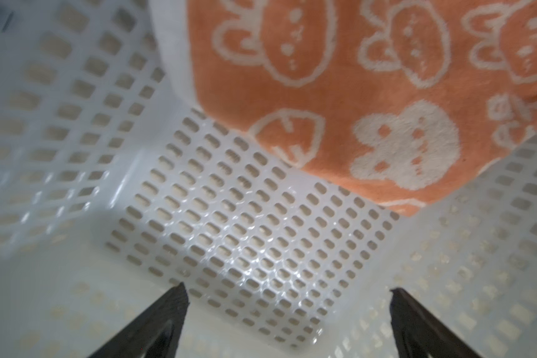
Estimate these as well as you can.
**How far the fingers are from the orange towel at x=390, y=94? Use inches.**
Roughly 4.5 inches

**how much to move the arm left or right and up or down so it lines up with the white perforated plastic basket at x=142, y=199
Use inches.**
Left 3.8 inches, up 0.5 inches

**fingertips to the white perforated plastic basket, forward component along the tool axis only? Use inches.**
Roughly 2.4 inches

